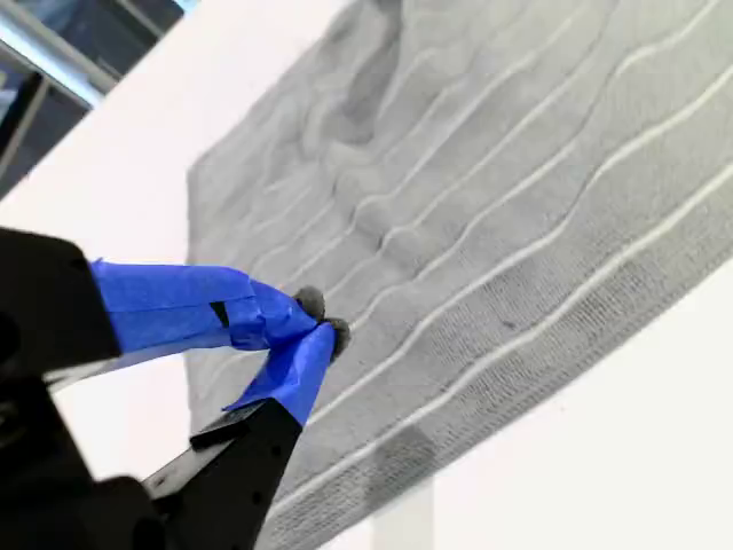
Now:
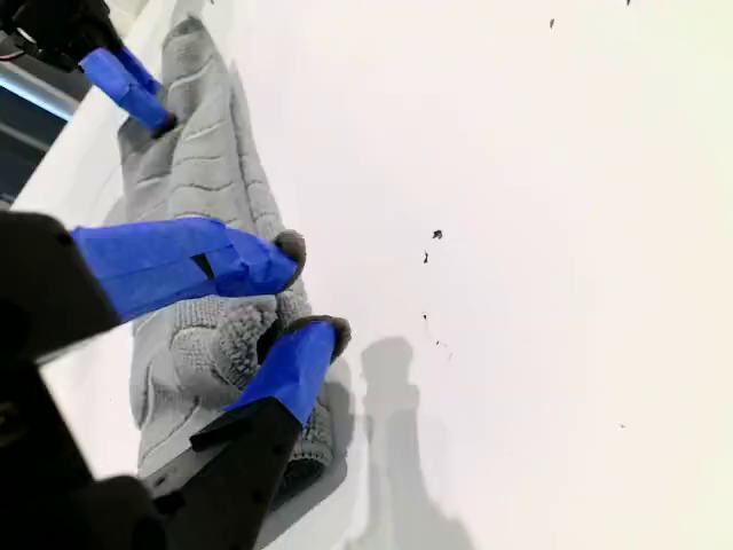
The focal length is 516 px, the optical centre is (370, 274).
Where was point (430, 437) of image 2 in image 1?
[530, 496]
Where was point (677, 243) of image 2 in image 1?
out of view
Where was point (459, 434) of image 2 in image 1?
[565, 507]
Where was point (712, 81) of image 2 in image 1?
out of view
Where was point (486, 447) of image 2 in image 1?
[593, 531]
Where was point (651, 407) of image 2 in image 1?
out of view
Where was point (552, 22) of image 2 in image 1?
out of view
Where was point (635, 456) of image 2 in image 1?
out of view
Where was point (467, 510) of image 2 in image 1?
out of view
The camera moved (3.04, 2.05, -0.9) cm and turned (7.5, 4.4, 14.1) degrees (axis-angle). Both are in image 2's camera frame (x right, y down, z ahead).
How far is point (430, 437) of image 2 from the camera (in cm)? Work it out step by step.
Same point in image 1: (530, 496)
Lens distortion: small
With the camera's turn undone = (530, 496) rotated by (-7.5, -4.4, -14.1) degrees = (555, 530)
Disparity in x = 555 - 430 = 125 px
Pixels from centre = 555 - 370 = 185 px
Depth = (focal length · move right - pixels from centre · move ahead) / disparity = (516 · 3.04 - 185 · (-0.9)) / 125 = (1568.64 - (-166.5)) / 125 = 1735.14 / 125 = 13.9 cm
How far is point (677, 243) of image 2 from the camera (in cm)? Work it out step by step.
Same point in image 1: out of view, so can't triangulate
Depth ≈ 11.5 cm
